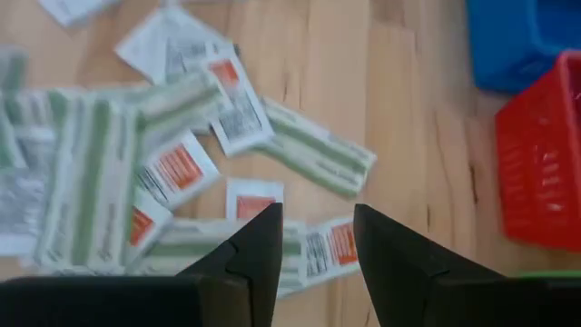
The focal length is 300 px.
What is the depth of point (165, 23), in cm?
18.2
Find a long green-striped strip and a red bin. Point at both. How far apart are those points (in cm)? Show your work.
Long green-striped strip: at (102, 123), depth ≈ 16.2 cm
Red bin: at (539, 117), depth ≈ 17.2 cm
Offset across the image ≈ 25.1 cm
Depth offset = 17.2 - 16.2 = 1.0 cm
Distance = √(offset across the image² + depth offset²) = √(25.1² + 1.0²) = 25.1 cm
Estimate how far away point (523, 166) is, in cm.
18.1
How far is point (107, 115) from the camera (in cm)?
16.3
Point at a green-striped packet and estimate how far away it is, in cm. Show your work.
Location: (323, 157)
Edge pixels: (275, 131), (366, 179)
Span in pixels = √((366 - 275)² + (179 - 131)²) = 103 px
Actual span ≈ 6.4 cm
Depth = focal length · actual span / span in pixels = 300 · 6.4 / 103 = 18.6 cm
